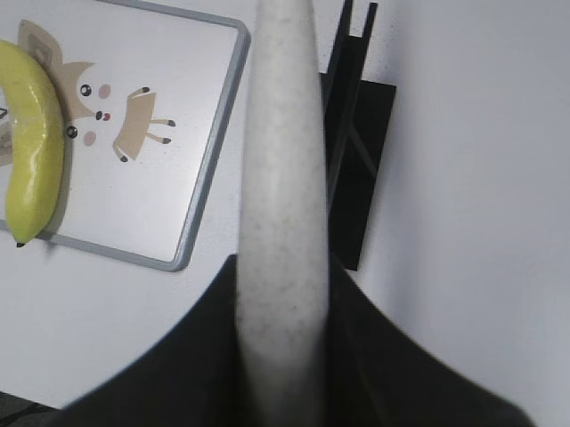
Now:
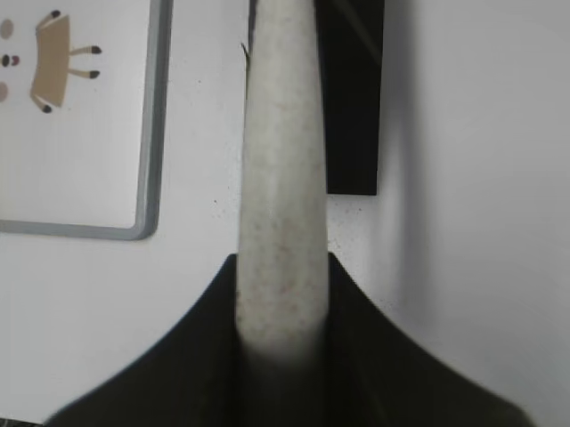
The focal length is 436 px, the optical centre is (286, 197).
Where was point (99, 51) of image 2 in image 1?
[173, 124]
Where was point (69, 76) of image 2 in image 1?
[147, 138]
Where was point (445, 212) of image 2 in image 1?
[406, 293]
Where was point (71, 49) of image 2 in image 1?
[152, 118]
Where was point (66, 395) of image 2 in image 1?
[86, 385]
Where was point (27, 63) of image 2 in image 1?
[115, 121]
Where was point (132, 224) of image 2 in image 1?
[171, 259]
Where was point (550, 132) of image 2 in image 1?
[487, 250]
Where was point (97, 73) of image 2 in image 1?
[169, 140]
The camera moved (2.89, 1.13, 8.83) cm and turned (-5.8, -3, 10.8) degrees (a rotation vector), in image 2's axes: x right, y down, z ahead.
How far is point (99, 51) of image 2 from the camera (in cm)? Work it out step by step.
In image 1: (173, 124)
Lens distortion: small
Without the rotation = (173, 124) rotated by (5.8, 3, -10.8) degrees = (179, 100)
Shift in x = 179 − 99 = 80 px
Pixels from centre = 179 − 286 = -107 px
Depth = (focal length × move right − pixels from centre × move ahead) ÷ shift = (436 × 2.89 − (-107) × 8.83) ÷ 80 = (1260.04 − (-944.81)) ÷ 80 = 2204.85 ÷ 80 = 27.6 cm
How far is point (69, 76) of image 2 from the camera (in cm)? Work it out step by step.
In image 1: (147, 138)
Lens distortion: small
Without the rotation = (147, 138) rotated by (5.8, 3, -10.8) degrees = (157, 119)
Shift in x = 157 − 69 = 88 px
Pixels from centre = 157 − 286 = -129 px
Depth = (focal length × move right − pixels from centre × move ahead) ÷ shift = (436 × 2.89 − (-129) × 8.83) ÷ 88 = (1260.04 − (-1139.07)) ÷ 88 = 2399.11 ÷ 88 = 27.3 cm
